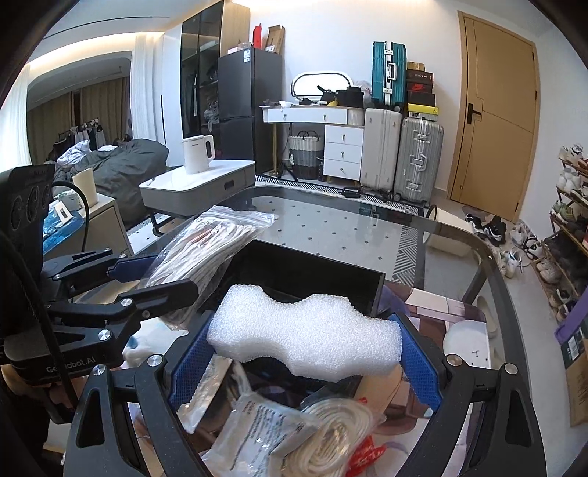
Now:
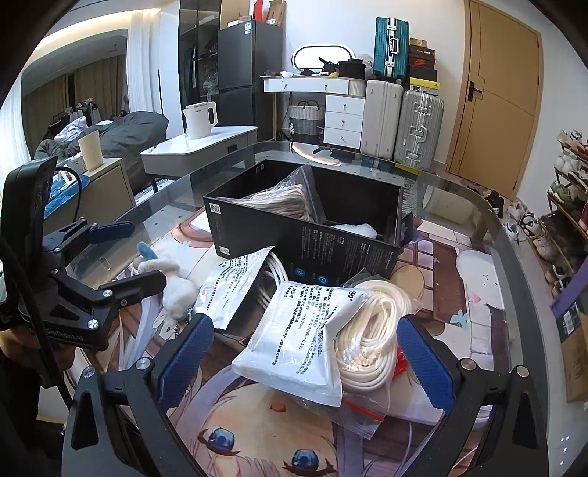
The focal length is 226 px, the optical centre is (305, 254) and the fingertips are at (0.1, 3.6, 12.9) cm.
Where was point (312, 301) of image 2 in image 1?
[266, 423]
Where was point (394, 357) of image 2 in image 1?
[341, 472]
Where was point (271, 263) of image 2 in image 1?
[236, 368]
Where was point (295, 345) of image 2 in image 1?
[248, 459]
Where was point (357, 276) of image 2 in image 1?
[317, 393]
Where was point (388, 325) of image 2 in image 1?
[339, 447]
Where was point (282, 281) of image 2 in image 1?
[245, 391]
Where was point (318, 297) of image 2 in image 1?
[271, 420]
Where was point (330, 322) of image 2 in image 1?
[276, 451]
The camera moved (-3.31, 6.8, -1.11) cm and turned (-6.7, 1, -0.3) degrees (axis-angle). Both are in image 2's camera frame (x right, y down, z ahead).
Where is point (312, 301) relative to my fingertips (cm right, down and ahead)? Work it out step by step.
Same point in image 1: (266, 423)
Lens distortion: too large to triangulate
Estimated depth ≈ 14.0 cm
Right of the camera = (x - centre x) * depth / focal length = (312 - 305) * 14.0 / 226 = 0.4 cm
Down from the camera = (y - centre y) * depth / focal length = (301 - 254) * 14.0 / 226 = 2.9 cm
Offset = (right, down, depth) - fingertips = (0.4, 2.9, 14.0) - (0.1, 3.6, 12.9) = (0.3, -0.7, 1.1) cm
Between the fingers? maybe
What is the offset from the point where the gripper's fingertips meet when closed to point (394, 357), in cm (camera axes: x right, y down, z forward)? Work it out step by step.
Same point in image 1: (341, 472)
Lens distortion: too large to triangulate
Estimated depth ≈ 12.1 cm
Right of the camera ≈ 5.5 cm
Down from the camera ≈ 6.3 cm
Offset = (right, down, depth) - fingertips = (5.5, 6.3, 12.1) - (0.1, 3.6, 12.9) = (5.4, 2.7, -0.8) cm
Between the fingers? no
